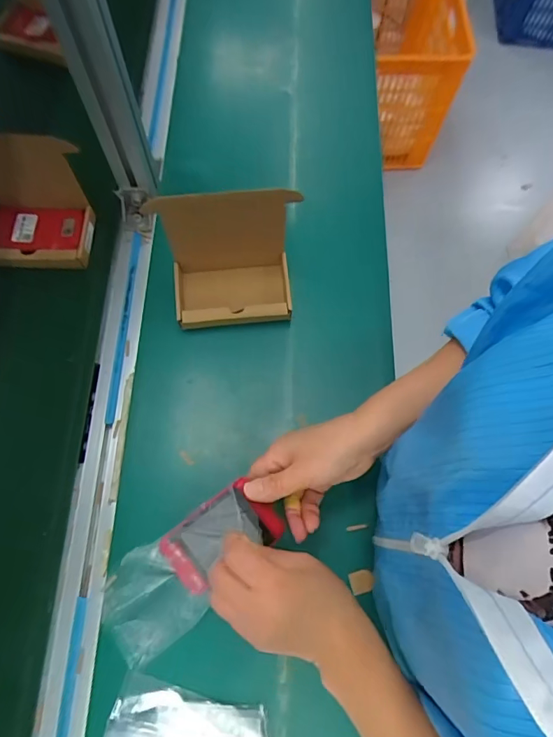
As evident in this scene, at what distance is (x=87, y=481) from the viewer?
0.48m

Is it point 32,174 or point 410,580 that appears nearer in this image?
point 410,580

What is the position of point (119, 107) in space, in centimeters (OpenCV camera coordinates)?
(-15.5, -25.9, 44.1)

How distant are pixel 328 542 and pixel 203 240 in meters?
0.35

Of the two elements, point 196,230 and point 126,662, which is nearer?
point 126,662

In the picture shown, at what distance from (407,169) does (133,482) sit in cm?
164.5

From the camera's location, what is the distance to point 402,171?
1.71 m

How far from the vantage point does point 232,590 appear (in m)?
0.32

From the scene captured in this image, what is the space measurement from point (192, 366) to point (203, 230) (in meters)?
0.15

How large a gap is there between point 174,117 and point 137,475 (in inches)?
36.90

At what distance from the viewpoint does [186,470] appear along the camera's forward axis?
19.29 inches

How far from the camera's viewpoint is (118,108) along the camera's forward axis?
0.44 m

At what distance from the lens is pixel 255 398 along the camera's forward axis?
50.9cm

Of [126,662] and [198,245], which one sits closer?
[126,662]

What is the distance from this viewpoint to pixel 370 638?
0.31 meters

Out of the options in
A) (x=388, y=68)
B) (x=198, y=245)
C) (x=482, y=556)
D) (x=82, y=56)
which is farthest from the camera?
(x=388, y=68)

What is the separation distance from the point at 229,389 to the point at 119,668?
0.920 feet

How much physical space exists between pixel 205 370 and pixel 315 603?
281mm

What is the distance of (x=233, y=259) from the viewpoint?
21.52 inches

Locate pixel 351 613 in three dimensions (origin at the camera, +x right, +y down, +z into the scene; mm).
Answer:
(53, 173, 319)

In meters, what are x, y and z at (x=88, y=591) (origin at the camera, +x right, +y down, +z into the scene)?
(-0.183, 0.217, 0.442)

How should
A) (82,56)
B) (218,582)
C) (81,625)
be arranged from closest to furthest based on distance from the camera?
1. (218,582)
2. (82,56)
3. (81,625)

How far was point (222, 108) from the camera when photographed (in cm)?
103.9
